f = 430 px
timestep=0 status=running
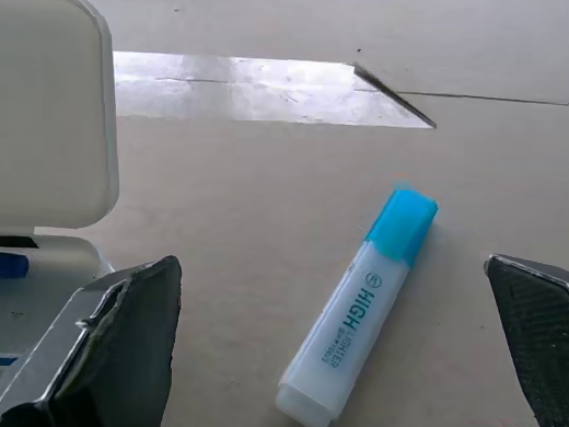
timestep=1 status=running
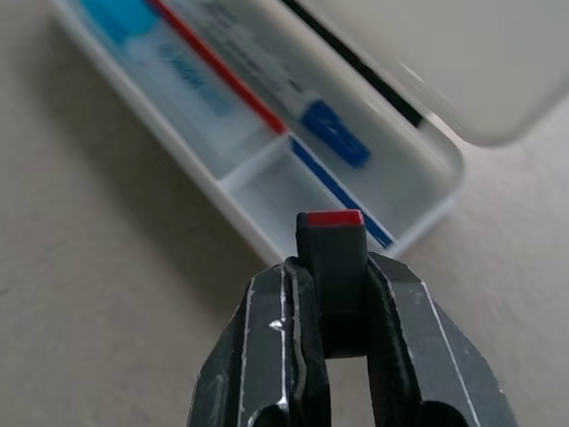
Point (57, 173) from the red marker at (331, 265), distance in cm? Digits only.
13.1
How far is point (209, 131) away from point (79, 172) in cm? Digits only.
5.4
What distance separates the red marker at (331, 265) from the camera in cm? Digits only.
8.9
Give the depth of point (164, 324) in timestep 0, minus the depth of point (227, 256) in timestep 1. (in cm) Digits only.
-7.3
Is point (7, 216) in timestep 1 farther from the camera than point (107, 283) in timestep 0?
Yep.
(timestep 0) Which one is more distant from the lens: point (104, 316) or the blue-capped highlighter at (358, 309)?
blue-capped highlighter at (358, 309)
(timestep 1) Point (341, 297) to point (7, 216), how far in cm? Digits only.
14.1
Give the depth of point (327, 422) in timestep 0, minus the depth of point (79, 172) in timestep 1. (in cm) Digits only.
-3.9
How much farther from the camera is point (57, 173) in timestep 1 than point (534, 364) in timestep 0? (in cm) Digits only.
8.9
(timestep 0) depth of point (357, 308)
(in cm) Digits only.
15.1
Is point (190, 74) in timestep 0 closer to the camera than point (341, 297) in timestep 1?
Nope.
